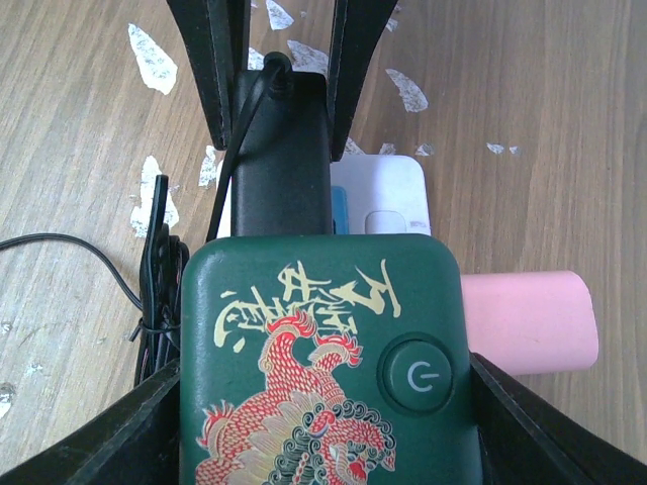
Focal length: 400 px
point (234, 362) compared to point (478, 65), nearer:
Point (234, 362).
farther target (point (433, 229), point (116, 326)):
Point (433, 229).
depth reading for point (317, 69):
0.188 m.
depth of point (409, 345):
0.074 m.
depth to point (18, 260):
0.147 m.
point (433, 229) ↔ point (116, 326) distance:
0.138 m.
